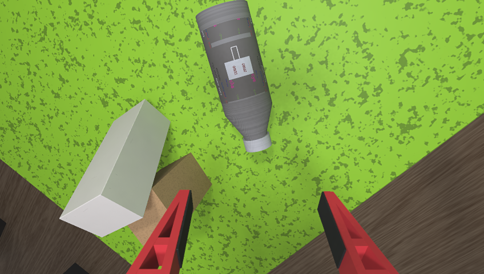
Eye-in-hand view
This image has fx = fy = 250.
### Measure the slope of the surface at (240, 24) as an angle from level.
44 deg.

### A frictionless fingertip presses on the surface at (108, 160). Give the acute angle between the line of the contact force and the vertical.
63 deg.

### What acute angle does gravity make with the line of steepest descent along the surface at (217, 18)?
88 deg.

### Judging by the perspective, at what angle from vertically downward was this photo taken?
23 deg.

